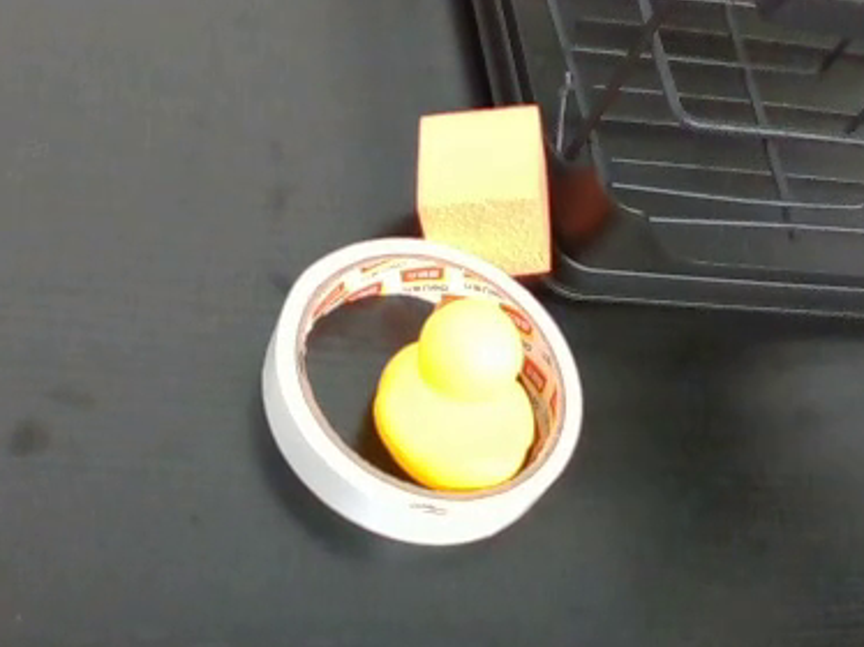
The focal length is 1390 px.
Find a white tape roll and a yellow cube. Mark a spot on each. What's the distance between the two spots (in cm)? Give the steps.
White tape roll: pixel (412, 269), depth: about 43.8 cm
Yellow cube: pixel (483, 155), depth: about 43.4 cm
Gap across the image: about 4.1 cm
Depth gap = 43.8 - 43.4 = 0.4 cm
Straight-line distance = sqrt(gap across the image^2 + depth gap^2) = sqrt(4.1^2 + 0.4^2) = 4.1 cm
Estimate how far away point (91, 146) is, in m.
0.43
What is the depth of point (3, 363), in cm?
38.3
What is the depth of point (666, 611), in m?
0.42
